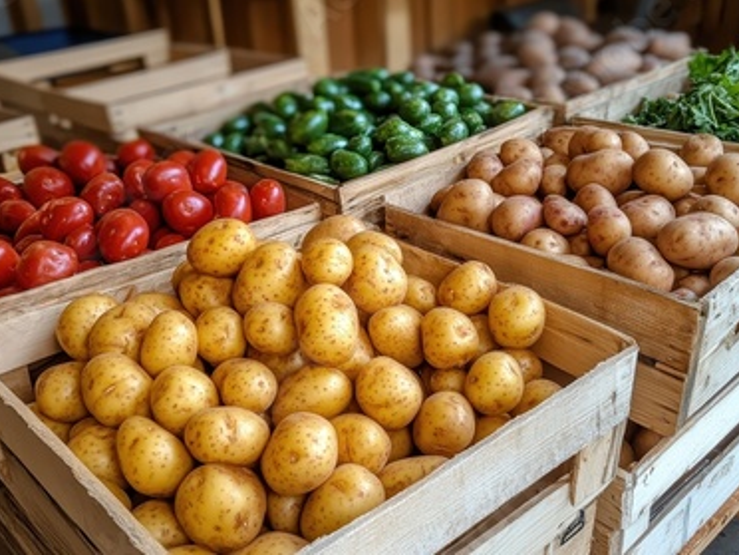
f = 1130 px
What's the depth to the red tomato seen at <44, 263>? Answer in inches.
47.1 in or so.
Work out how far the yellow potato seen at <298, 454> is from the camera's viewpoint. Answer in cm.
I'd say 93.4 cm.
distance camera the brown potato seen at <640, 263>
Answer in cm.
The brown potato seen at <640, 263> sits about 113.6 cm away.
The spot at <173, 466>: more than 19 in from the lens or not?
yes
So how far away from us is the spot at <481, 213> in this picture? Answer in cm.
That's 127.5 cm.
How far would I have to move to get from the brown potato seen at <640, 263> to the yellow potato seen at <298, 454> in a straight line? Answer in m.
Around 0.419 m.
